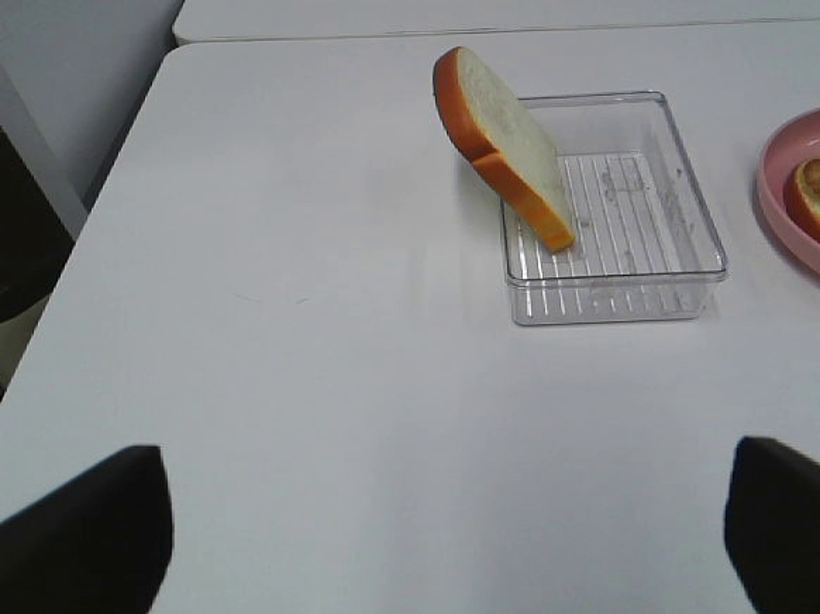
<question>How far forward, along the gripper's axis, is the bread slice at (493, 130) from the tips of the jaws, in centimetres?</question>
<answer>34.8 centimetres.</answer>
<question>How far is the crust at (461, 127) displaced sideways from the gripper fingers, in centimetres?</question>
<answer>Right by 1.3 centimetres.</answer>
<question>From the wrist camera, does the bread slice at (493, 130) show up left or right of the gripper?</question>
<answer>Right.</answer>
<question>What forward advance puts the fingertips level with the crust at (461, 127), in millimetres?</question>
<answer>331 millimetres.</answer>
